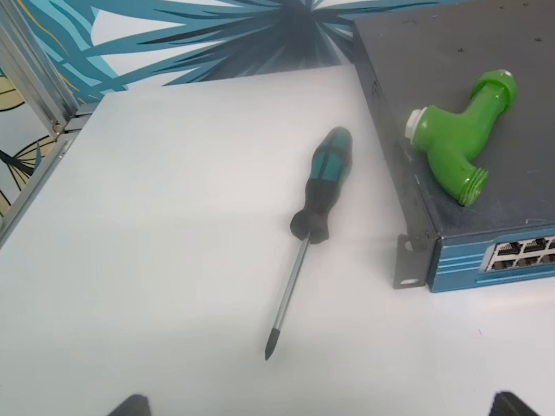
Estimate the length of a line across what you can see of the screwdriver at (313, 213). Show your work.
Real size ≈ 16.3 cm
Opposite edges: (269, 357), (341, 127)
Apparent size = √((341 - 269)² + (357 - 127)²) = 241 px
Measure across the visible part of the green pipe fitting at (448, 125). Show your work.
Real size ≈ 4.5 cm
Opposite edges: (412, 112), (487, 139)
Apparent size = √((487 - 412)² + (139 - 112)²) = 80 px
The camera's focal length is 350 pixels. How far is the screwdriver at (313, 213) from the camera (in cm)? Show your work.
Distance = focal length · real size / apparent size = 350 · 16.3 / 241 = 23.7 cm
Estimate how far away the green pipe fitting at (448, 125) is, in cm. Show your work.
Distance = focal length · real size / apparent size = 350 · 4.5 / 80 = 19.7 cm
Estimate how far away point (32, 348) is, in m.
0.206
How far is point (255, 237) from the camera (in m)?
0.245
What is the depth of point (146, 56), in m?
0.396
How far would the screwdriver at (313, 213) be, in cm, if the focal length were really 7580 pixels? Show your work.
Distance = focal length · real size / apparent size = 7580 · 16.3 / 241 = 512.7 cm
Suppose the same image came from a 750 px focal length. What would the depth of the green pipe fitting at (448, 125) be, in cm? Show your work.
Distance = focal length · real size / apparent size = 750 · 4.5 / 80 = 42.2 cm
